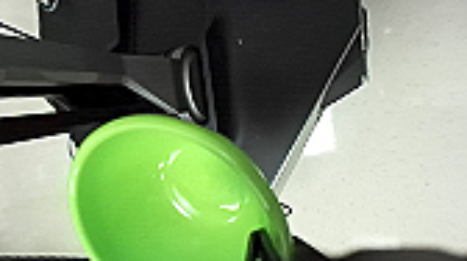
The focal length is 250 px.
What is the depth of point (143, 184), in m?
0.167
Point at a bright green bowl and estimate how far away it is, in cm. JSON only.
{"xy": [168, 195], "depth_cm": 17.3}
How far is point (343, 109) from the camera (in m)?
0.671
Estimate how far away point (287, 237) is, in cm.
13.4
